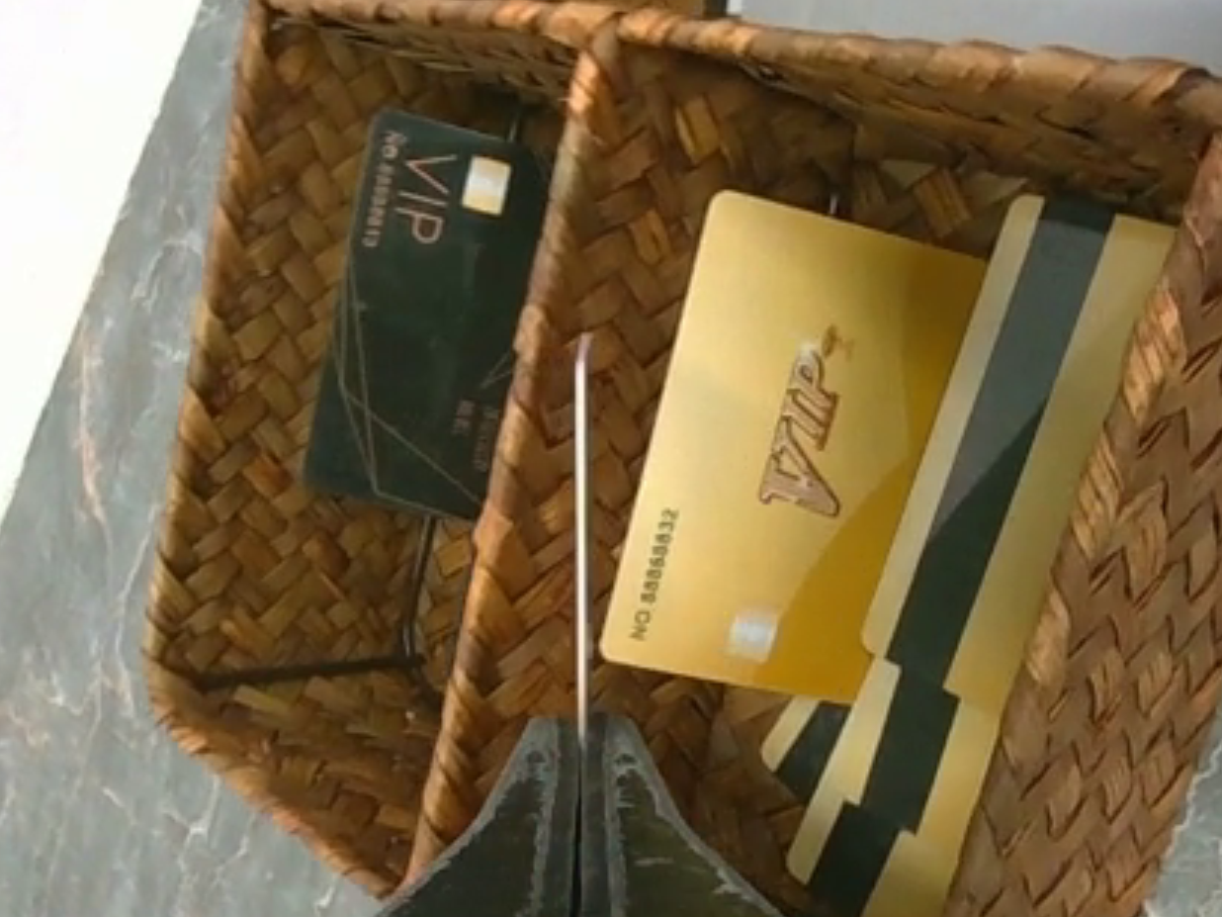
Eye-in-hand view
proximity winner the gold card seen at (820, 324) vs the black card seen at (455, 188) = gold card
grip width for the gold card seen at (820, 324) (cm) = 4.9
